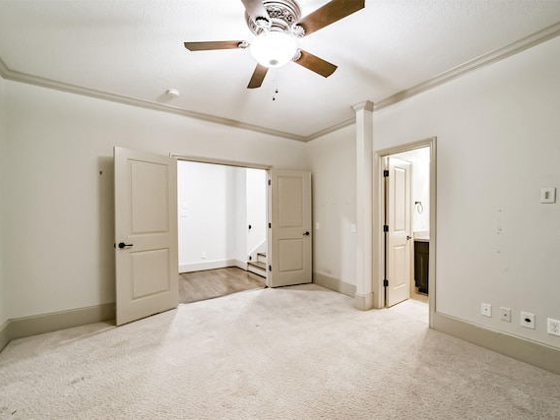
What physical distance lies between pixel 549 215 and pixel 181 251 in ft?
17.9

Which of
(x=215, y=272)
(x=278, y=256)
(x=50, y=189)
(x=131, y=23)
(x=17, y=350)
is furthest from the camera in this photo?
(x=215, y=272)

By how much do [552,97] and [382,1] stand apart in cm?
158

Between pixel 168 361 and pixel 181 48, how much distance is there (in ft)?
8.81

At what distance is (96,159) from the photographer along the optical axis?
2.93m

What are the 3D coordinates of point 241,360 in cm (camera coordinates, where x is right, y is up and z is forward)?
(-33, -128, 217)

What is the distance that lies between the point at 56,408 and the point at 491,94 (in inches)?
164

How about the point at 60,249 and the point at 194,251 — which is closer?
the point at 60,249

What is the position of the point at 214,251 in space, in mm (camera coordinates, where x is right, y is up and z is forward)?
(-1525, -952, 5857)

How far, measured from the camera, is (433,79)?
2757 millimetres

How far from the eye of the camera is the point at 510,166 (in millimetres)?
2305

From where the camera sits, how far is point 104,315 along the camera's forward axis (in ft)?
9.71

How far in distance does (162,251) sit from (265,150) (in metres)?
2.24

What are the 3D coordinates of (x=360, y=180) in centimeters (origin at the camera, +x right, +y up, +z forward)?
(105, 39, 342)

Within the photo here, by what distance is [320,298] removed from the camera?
12.4 ft

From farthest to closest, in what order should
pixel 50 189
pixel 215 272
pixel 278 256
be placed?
1. pixel 215 272
2. pixel 278 256
3. pixel 50 189

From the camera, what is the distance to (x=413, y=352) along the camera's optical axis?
2.33 m

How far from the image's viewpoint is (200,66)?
8.08ft

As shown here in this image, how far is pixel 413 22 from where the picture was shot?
1943 millimetres

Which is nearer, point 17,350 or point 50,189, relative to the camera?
point 17,350

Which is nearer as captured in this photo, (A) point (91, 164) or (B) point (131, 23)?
(B) point (131, 23)

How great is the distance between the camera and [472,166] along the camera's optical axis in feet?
8.30

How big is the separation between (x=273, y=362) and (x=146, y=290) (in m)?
1.82
